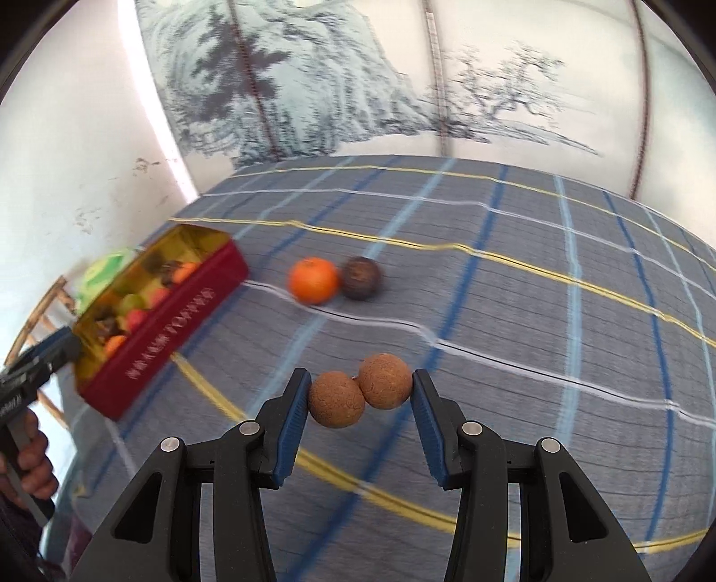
Between the tin near (x=170, y=313) and the dark fruit near (x=362, y=277), the distance is 18.3cm.
A grasp on the dark fruit requires a jaw opening of about 3.6cm.
